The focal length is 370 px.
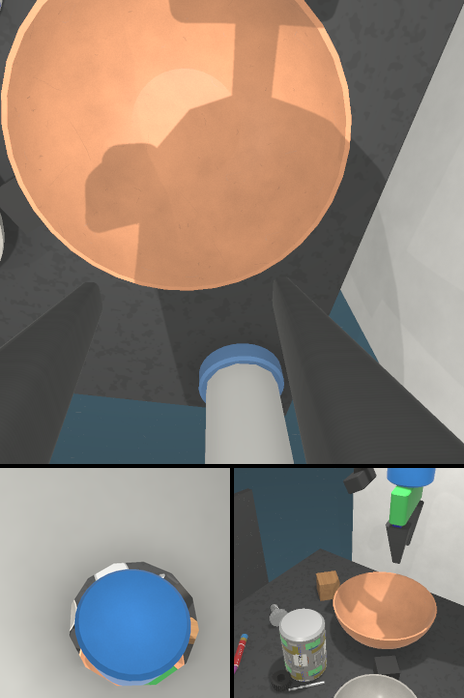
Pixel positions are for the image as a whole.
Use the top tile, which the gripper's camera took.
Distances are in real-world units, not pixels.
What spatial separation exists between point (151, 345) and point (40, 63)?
0.273 metres

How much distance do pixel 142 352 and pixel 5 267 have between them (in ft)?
0.506

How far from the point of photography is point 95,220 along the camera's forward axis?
262 mm

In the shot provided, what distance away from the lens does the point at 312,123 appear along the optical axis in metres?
0.243

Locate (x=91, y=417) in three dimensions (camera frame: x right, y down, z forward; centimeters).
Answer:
(-60.8, 79.8, 157.2)

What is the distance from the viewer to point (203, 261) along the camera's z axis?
0.275 m

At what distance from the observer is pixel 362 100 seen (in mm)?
276

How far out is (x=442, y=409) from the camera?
0.442m

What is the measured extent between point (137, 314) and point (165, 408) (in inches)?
55.24

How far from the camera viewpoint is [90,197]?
263 millimetres

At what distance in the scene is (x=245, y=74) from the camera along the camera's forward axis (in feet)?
0.834

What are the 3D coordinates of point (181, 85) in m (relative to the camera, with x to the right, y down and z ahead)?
(-0.036, -0.104, 0.259)

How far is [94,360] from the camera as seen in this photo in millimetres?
381

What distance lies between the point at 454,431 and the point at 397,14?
1.410 ft

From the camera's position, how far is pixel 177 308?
356mm

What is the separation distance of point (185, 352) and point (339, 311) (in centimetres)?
109.6

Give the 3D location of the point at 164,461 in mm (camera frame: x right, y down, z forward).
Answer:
(-321, 1087, 1743)
